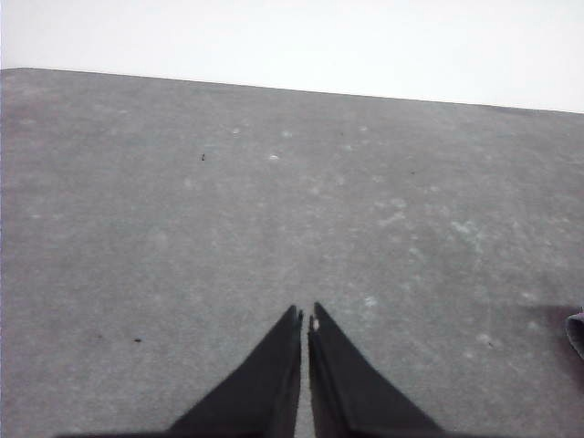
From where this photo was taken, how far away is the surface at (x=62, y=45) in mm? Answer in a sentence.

The surface at (x=62, y=45) sits about 645 millimeters away.

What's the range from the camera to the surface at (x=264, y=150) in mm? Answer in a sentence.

That's 493 millimeters.

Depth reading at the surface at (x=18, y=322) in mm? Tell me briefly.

Around 250 millimeters.

